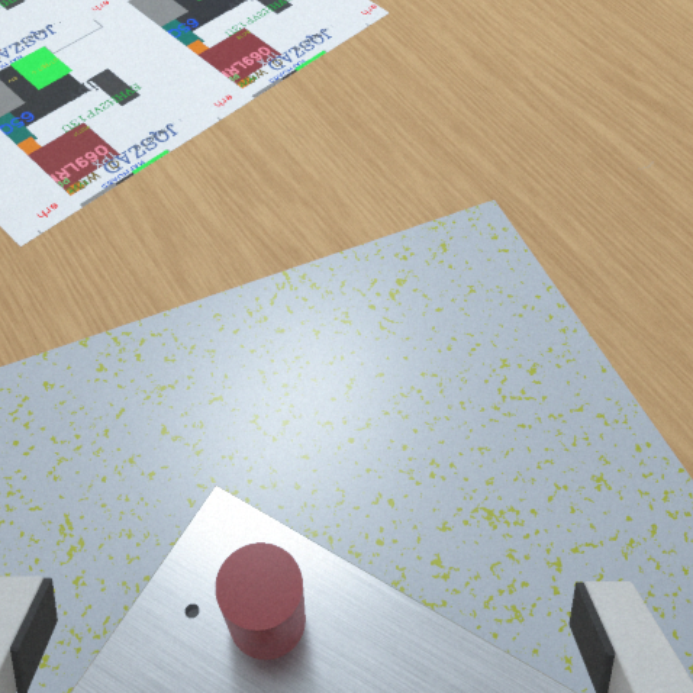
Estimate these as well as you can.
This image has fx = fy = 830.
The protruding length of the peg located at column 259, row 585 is 0.033 m.
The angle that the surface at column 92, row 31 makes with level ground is 0 deg.
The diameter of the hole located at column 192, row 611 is 0.004 m.
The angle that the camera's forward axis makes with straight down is 32 deg.
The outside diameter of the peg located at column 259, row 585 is 0.021 m.
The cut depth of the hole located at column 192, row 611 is 0.006 m.
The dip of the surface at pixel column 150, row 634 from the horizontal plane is 0 deg.
